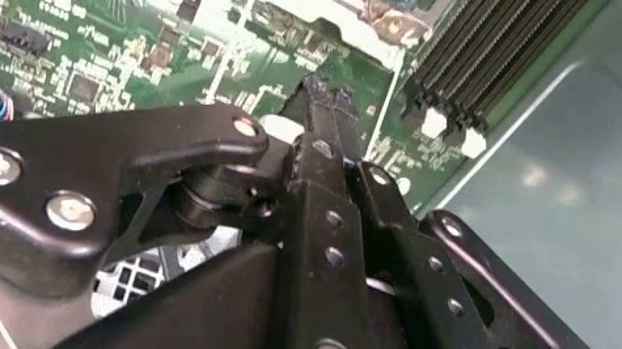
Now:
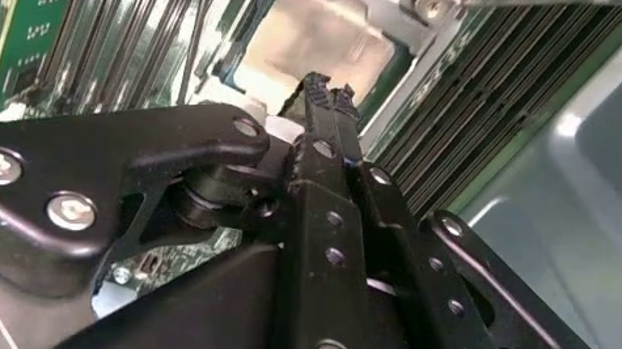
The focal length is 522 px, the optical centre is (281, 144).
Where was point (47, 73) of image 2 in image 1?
out of view
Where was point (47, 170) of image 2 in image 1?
on the gripper
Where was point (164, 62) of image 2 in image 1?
out of view
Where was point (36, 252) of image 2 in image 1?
on the gripper
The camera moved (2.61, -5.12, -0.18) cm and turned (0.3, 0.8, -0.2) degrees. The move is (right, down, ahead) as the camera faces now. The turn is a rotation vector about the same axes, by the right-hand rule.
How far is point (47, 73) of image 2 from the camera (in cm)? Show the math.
In image 1: out of view, so can't triangulate
Depth by eye: about 17.5 cm
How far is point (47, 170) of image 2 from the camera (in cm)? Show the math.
In image 1: it moves with the camera, so can't triangulate
Depth by eye: about 7.3 cm
